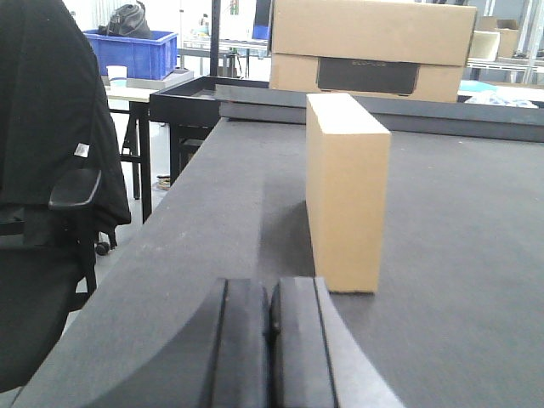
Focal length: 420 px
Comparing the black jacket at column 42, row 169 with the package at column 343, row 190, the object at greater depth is the black jacket.
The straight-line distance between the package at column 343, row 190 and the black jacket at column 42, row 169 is 861 mm.
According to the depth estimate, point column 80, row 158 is 1016 mm from the camera.
